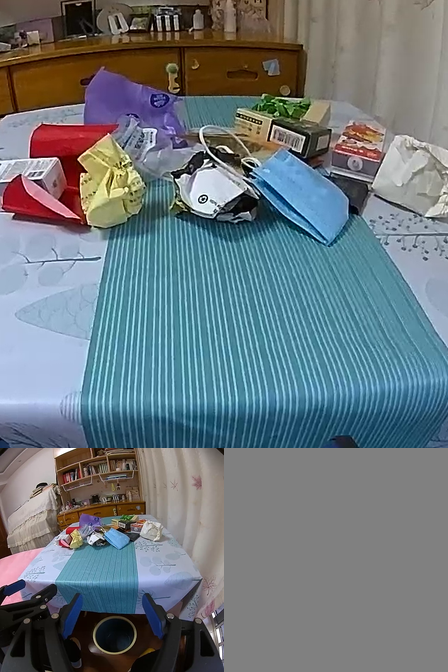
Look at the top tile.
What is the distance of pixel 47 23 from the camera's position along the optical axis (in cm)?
139.8

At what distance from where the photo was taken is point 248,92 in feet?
4.038

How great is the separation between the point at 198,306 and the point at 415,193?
26.2cm

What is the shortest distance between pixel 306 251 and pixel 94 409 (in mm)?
202

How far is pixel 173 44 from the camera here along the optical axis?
1.141m

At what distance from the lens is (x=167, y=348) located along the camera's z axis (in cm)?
24.1

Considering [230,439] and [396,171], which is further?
[396,171]

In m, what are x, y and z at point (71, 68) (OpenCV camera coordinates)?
(-0.405, -0.456, 1.128)

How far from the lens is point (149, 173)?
0.451 meters

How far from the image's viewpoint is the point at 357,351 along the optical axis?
24.6 cm

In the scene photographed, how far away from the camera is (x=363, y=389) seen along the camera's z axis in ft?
0.731

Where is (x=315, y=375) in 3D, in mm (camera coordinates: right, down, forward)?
(53, 81, 229)

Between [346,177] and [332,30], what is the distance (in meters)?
0.725

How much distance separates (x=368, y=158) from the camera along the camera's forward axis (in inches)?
17.16

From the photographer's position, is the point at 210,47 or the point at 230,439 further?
the point at 210,47

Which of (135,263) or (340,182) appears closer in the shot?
(135,263)

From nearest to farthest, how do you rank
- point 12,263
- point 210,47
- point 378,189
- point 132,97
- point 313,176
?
point 12,263 < point 313,176 < point 378,189 < point 132,97 < point 210,47

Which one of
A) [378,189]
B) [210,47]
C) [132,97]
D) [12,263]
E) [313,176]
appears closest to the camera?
[12,263]

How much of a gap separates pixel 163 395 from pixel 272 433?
6.6 cm

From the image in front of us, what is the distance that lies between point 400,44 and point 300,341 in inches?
26.29

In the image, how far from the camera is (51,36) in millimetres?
1412

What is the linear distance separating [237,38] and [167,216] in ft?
3.342

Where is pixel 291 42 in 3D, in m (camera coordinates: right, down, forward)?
(0.207, -0.537, 1.196)
